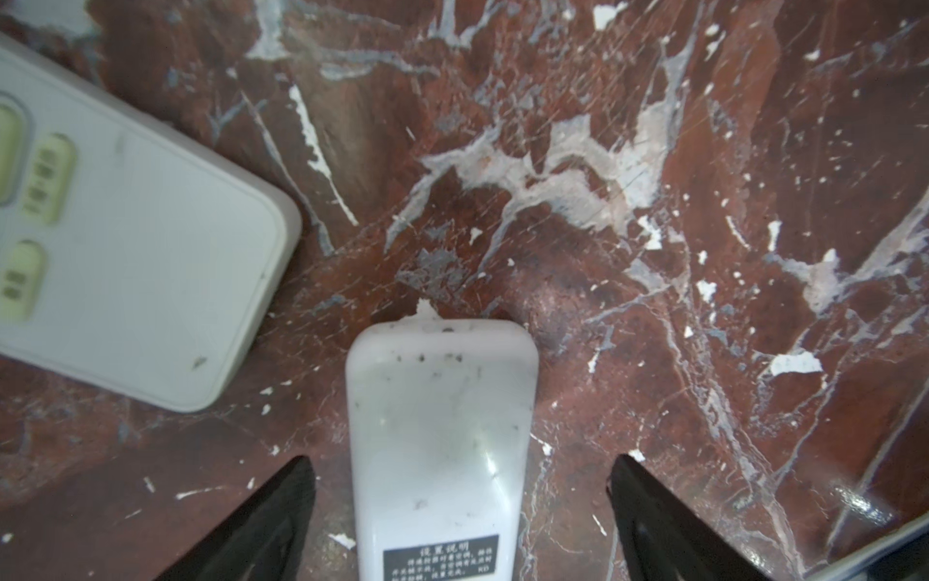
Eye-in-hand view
Q1. The gripper needs to line up with the black label; what side-to-side move does that take (centimetres)? Number only. Use signs: + is right.
A1. -0.6

Q2. Tell me the sideways distance I'd have to cover to line up with the white remote. In centimetres, please. Number only. Count right as positive.
A2. -0.6

Q3. From the gripper's perspective, how far above or below its aim is the white remote (centimetres)? Number only. Use signs: + is down.
A3. -1.5

